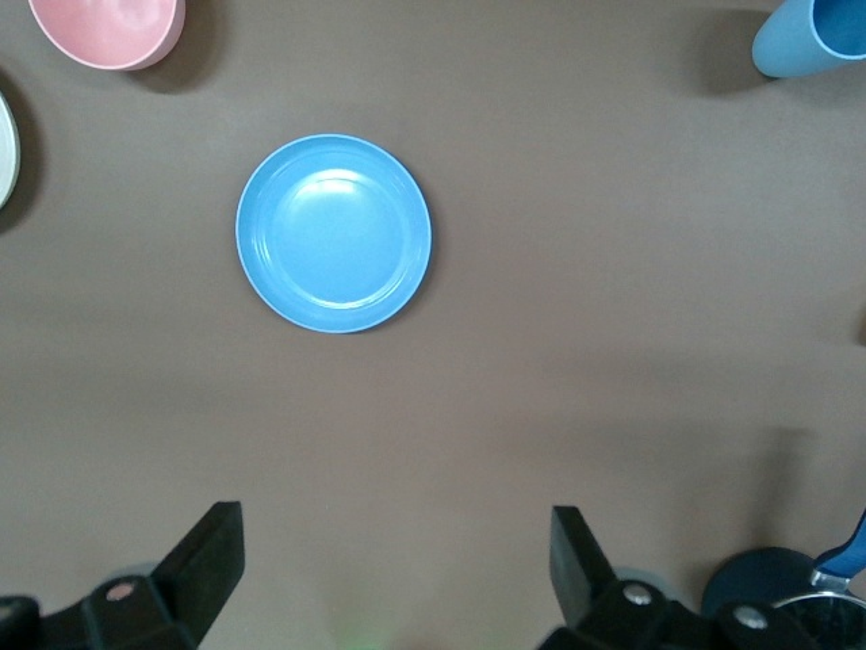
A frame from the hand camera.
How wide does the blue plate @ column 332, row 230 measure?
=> 19.9 cm
